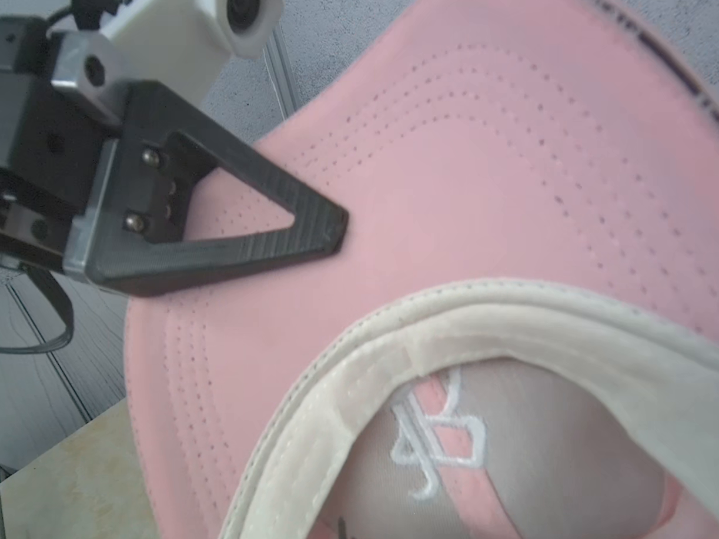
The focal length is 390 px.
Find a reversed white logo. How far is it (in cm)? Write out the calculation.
Position in the image: (417, 448)
Edges: (391, 458), (474, 416)
Size in the image = sqrt((474 - 391)^2 + (458 - 416)^2) = 93 px
Actual size: about 2.5 cm
Distance from the camera = focal length * actual size / size in the image = 390 * 2.5 / 93 = 10.5 cm
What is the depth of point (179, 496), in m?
0.131
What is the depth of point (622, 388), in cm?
8.1
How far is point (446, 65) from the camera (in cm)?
11.3
